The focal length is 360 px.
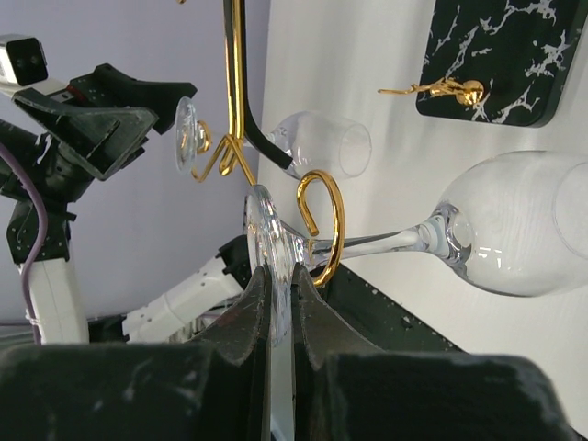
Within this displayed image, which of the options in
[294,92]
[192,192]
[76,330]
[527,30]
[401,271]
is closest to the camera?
[527,30]

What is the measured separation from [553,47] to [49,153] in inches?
19.24

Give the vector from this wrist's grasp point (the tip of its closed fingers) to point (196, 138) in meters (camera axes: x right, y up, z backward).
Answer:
(-0.080, 0.093, -0.158)

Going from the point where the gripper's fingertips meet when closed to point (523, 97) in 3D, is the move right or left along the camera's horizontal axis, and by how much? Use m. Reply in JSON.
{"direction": "right", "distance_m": 0.195}

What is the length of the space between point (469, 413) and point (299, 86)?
68.4cm

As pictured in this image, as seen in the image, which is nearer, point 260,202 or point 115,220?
point 260,202

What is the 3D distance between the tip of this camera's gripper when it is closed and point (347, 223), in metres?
0.41

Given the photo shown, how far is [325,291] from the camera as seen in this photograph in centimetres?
59.6

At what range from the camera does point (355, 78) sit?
51.6 centimetres

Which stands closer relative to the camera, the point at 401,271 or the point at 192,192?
the point at 401,271

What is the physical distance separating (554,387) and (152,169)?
77.8cm

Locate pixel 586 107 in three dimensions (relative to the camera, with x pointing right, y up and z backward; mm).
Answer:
(225, 89, -273)

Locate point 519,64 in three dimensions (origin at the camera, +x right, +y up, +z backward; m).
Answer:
(0.189, 0.133, -0.298)

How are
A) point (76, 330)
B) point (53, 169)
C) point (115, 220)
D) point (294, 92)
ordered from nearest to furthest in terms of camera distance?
point (53, 169)
point (76, 330)
point (294, 92)
point (115, 220)

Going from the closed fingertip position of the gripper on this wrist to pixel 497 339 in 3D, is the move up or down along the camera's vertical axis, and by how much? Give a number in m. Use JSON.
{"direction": "down", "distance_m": 0.094}

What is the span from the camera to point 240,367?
0.135 ft

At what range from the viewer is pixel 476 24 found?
0.33 meters

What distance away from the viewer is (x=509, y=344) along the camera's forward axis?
0.34m

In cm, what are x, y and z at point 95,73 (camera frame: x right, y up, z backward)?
(-22.2, 16.7, -39.7)

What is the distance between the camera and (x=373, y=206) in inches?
19.68

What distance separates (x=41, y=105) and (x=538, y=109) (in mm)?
421

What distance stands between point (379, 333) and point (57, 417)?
0.51 metres

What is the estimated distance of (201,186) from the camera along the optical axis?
866 mm

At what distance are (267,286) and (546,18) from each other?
318 millimetres

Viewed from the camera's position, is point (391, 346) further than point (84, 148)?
Yes

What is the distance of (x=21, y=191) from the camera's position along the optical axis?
0.40m

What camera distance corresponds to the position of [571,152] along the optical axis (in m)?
0.28
